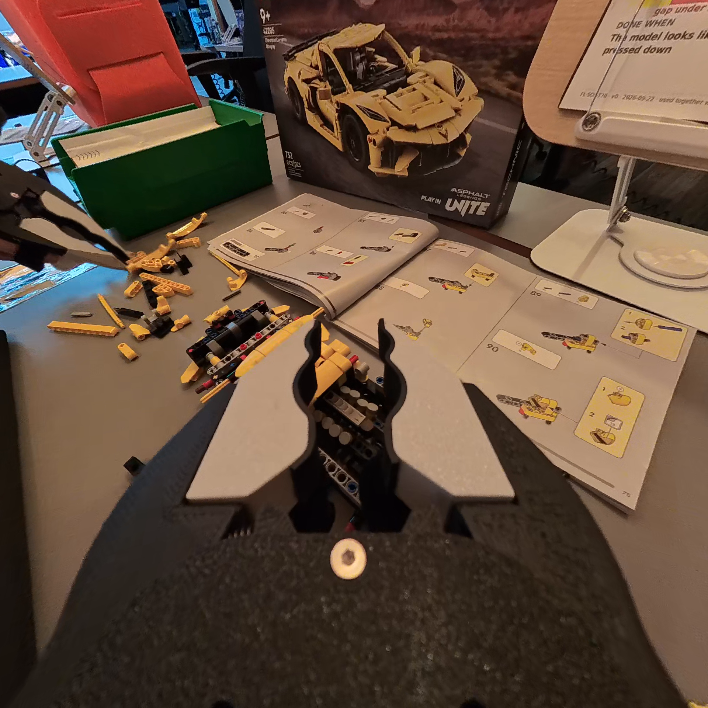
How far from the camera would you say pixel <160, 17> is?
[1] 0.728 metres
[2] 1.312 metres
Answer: [1]
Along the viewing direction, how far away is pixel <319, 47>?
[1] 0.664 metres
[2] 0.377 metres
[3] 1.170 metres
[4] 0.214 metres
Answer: [2]
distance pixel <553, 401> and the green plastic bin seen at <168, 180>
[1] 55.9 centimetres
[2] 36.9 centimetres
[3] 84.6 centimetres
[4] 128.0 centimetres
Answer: [1]
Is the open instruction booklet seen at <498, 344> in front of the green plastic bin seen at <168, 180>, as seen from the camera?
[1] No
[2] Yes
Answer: [2]
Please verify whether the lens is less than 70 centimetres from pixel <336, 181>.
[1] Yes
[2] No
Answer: [1]
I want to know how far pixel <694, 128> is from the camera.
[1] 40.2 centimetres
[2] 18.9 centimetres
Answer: [2]
